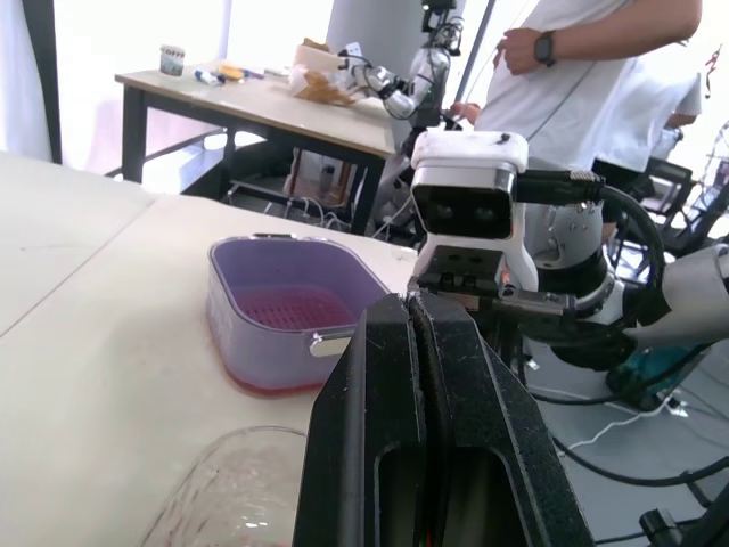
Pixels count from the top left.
Which is farther away in this picture, pixel column 499, row 103 or pixel column 124, row 392? Pixel column 499, row 103, I'd say.
which is nearer, pixel column 507, row 333 or pixel column 21, row 83 It's pixel column 507, row 333.
Looking at this photo, what's the depth of pixel column 279, row 398? In centimeters, please. I'd say 35.4 centimeters.
Could you work out the distance between pixel column 279, row 398 and pixel column 124, row 392? In centimeters, please. Around 11.2 centimeters.
How far does the camera sit from pixel column 104, row 486? In centimeters, please. Pixel column 104, row 486 sits about 25.8 centimeters away.
